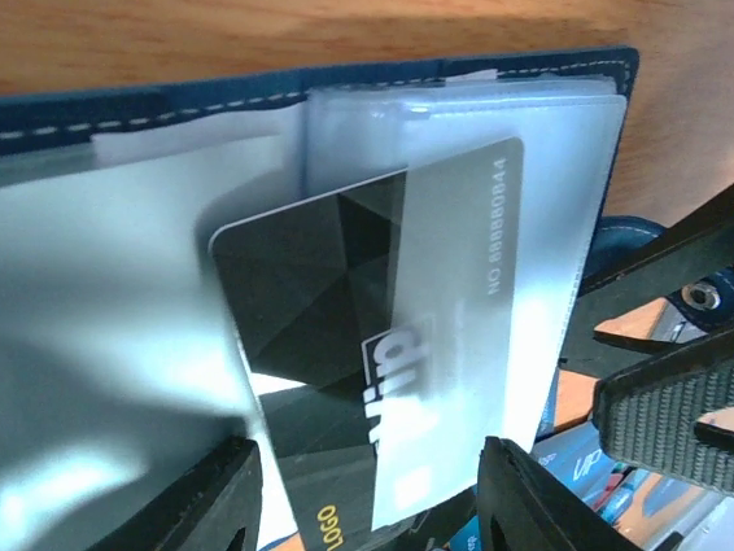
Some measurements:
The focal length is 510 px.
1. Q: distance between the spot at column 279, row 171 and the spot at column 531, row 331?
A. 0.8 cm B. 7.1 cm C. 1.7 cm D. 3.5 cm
B
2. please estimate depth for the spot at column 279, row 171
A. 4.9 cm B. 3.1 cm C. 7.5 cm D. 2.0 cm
C
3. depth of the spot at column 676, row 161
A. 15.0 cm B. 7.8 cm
A
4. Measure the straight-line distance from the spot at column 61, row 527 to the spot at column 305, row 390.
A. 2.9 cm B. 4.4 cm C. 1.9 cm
B
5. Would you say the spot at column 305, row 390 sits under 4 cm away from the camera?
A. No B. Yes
A
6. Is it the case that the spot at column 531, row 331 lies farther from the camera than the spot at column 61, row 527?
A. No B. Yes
B
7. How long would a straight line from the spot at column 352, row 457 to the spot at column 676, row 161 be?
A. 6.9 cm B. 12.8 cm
B
